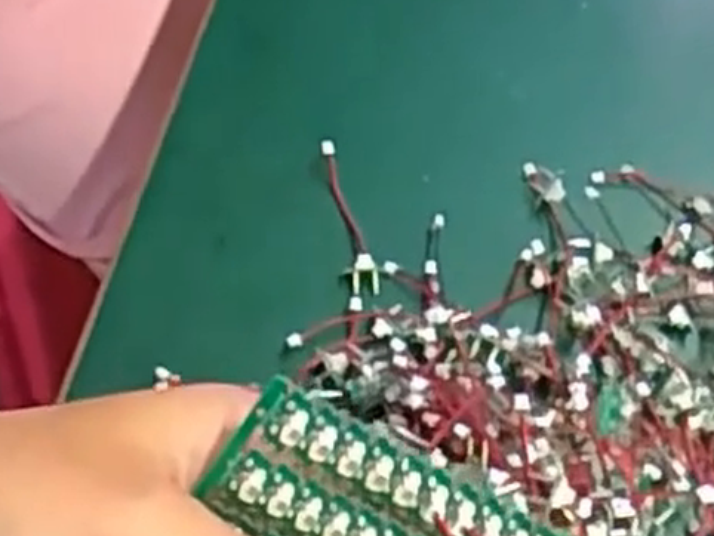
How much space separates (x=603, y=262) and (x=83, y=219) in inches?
13.39

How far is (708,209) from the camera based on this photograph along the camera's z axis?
18.87 inches

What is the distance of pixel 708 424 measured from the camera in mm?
418

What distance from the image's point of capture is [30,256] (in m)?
1.024

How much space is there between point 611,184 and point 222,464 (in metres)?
0.269

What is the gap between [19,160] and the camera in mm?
680

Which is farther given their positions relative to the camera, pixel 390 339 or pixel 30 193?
pixel 30 193

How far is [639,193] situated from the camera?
1.581 feet

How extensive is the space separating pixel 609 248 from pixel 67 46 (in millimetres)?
335

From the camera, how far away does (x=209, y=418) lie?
0.898ft

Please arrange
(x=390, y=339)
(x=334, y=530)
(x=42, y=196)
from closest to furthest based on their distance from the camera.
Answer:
(x=334, y=530) → (x=390, y=339) → (x=42, y=196)

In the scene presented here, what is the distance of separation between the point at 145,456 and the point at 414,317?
0.190m

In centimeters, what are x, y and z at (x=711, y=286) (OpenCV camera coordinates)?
(13.4, 0.8, 45.7)

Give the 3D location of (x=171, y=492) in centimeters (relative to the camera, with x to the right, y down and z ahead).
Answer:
(-4.0, 4.9, 25.4)

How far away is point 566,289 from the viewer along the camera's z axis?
17.80 inches

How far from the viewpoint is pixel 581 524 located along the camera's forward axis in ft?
1.165

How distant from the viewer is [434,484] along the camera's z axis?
0.878 feet

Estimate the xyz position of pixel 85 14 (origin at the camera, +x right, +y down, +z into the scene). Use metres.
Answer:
(-0.149, -0.138, 0.652)

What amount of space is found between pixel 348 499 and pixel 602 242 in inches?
8.82

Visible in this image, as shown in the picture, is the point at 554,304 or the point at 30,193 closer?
the point at 554,304

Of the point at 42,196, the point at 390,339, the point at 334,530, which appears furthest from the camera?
the point at 42,196

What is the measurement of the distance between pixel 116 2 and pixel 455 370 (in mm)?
358
